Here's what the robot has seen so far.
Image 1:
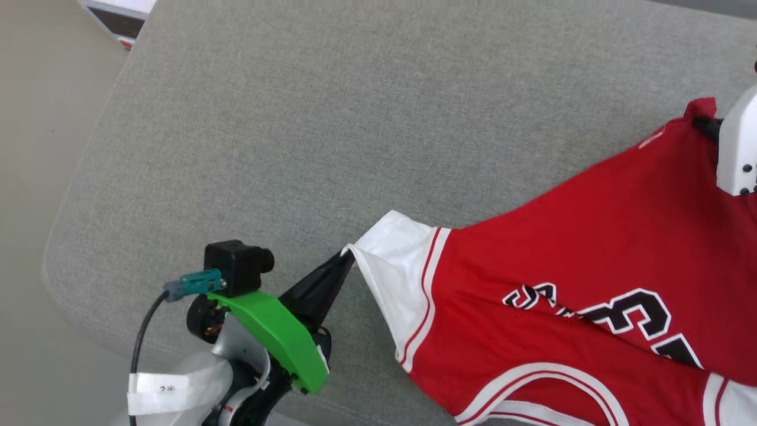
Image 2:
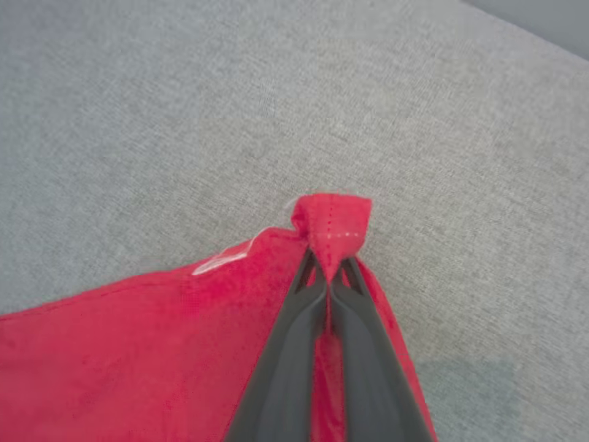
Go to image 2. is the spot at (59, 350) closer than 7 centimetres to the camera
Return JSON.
{"result": false}
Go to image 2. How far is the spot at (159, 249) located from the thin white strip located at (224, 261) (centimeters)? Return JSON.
{"result_cm": 3.7}
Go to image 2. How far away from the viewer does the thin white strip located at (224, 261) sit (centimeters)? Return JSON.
{"result_cm": 14.5}
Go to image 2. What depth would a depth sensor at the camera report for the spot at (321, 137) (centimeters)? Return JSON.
{"result_cm": 15.5}
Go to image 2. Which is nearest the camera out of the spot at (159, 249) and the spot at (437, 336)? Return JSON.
{"result": "spot at (437, 336)"}
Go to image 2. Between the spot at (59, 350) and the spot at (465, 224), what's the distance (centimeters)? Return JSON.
{"result_cm": 20.4}
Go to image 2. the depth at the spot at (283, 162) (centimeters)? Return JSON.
{"result_cm": 15.5}
